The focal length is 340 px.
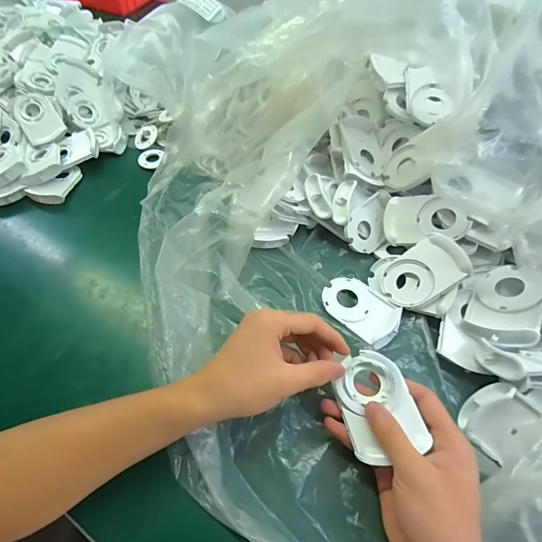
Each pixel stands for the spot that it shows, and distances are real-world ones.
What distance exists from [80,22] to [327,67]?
590mm

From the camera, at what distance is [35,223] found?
427 millimetres

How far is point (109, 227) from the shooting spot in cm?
42.5

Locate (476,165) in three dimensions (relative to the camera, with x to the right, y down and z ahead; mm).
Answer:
(226, -120, 406)

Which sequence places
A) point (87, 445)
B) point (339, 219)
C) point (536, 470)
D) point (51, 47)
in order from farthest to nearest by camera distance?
point (51, 47), point (339, 219), point (536, 470), point (87, 445)

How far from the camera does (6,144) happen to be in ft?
1.489

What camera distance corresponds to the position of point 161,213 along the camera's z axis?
0.440 metres

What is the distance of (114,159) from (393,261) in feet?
1.422

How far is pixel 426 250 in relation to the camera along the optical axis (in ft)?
1.272

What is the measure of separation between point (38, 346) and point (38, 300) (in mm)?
58

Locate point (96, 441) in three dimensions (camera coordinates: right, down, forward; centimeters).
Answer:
(-12.5, 12.1, 22.9)

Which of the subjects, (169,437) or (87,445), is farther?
(169,437)

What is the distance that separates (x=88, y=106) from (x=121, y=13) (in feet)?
1.730

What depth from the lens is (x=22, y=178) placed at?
42.4 centimetres

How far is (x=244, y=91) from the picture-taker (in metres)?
0.406

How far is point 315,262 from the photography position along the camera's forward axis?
42.0 centimetres

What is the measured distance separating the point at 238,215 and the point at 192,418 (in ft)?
0.658

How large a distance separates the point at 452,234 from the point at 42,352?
1.498ft

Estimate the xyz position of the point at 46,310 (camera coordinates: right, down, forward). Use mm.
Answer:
(-256, 44, 351)

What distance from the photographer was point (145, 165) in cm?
49.2

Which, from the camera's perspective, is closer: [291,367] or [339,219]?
[291,367]

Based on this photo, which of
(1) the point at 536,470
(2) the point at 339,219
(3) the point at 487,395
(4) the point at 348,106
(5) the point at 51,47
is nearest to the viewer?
(1) the point at 536,470

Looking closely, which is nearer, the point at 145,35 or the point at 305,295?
the point at 305,295
